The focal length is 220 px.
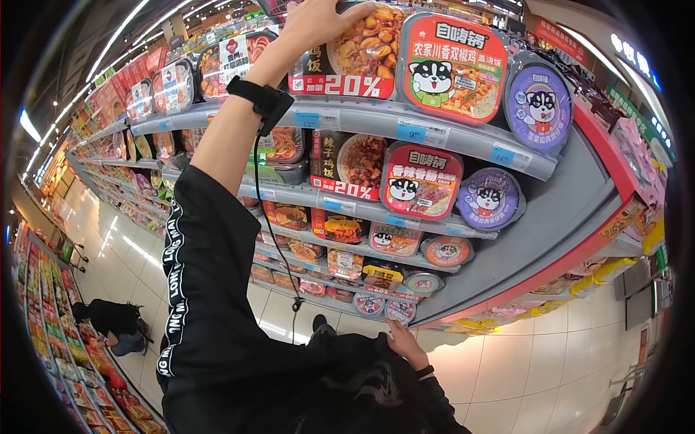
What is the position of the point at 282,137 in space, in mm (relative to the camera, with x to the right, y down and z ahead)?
(-134, -170, 441)

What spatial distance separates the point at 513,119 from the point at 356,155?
31.4 centimetres

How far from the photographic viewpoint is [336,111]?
0.313 m

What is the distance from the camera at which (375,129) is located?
317 mm

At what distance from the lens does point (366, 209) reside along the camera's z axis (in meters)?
0.519

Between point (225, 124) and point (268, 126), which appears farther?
point (268, 126)

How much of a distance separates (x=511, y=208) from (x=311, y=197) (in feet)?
1.568

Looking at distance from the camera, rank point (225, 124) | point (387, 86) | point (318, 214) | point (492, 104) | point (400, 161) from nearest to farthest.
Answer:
point (225, 124), point (492, 104), point (387, 86), point (400, 161), point (318, 214)

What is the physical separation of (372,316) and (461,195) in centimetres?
106.4

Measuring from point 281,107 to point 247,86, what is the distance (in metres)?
0.071

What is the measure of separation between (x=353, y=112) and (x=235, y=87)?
0.579 ft

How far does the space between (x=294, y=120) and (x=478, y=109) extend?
29.2 centimetres

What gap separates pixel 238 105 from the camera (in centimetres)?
19.6

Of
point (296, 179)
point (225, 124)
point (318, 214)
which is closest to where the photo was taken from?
point (225, 124)

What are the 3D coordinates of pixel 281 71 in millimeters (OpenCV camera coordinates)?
(-72, -167, 207)

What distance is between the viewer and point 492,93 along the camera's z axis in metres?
0.225

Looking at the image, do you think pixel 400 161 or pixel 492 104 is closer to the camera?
pixel 492 104

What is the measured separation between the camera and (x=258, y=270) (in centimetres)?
148.5

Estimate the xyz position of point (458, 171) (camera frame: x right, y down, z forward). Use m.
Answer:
(0.218, -0.087, 0.380)

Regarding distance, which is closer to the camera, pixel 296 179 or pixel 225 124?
pixel 225 124

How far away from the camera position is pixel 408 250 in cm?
66.9

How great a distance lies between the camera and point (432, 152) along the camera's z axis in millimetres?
376

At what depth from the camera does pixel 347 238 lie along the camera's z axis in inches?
28.61
